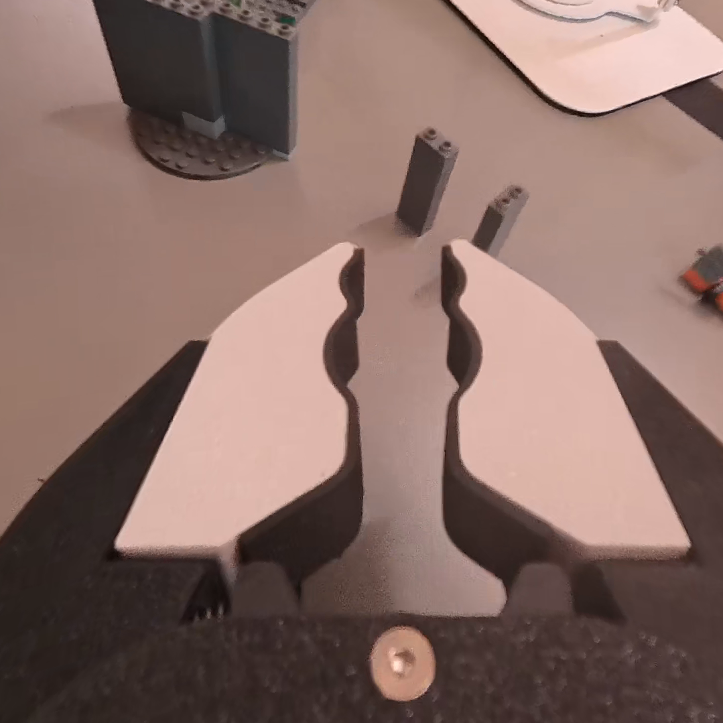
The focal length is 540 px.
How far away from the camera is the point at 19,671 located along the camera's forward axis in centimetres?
6.0

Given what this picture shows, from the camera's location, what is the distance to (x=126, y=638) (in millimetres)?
62

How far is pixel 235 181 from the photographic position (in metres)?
0.235

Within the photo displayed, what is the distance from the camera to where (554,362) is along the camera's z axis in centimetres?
8.8

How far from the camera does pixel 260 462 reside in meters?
0.077

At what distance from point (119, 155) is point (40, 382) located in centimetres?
10.5

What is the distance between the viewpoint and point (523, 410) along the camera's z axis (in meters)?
0.081

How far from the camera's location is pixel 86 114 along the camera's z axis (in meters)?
0.241

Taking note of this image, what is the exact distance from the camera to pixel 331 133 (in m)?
0.253

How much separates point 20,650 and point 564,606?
0.182 ft

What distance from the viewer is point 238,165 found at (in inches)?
9.24

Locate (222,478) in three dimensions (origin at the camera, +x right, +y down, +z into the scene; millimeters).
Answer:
(-18, 14, 75)

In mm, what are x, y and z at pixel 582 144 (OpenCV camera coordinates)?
(121, -119, 271)

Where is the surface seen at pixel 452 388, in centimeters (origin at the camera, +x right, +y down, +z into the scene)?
(3.5, 0.9, 20.6)

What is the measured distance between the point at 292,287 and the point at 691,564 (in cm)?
7.9

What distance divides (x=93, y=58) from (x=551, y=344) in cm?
27.5

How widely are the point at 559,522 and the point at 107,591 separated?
0.052 meters

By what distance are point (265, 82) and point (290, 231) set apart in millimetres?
61
